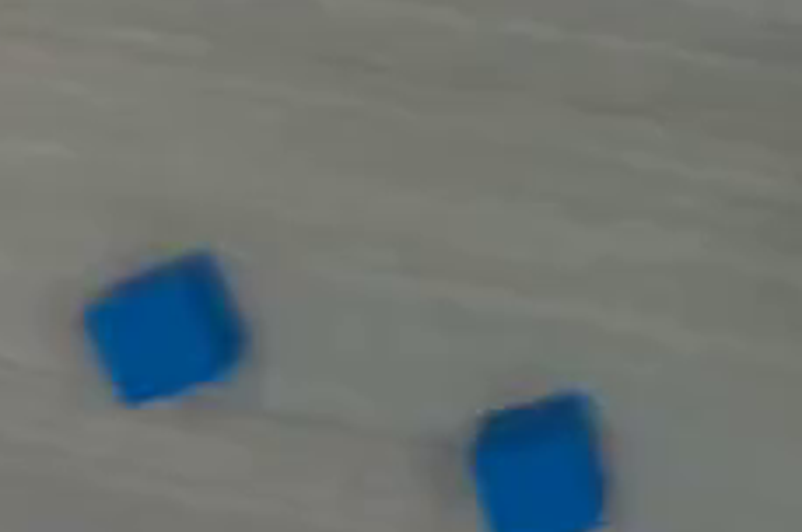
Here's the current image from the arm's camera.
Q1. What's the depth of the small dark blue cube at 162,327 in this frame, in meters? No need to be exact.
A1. 0.49 meters.

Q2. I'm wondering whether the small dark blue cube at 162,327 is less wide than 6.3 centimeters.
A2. yes

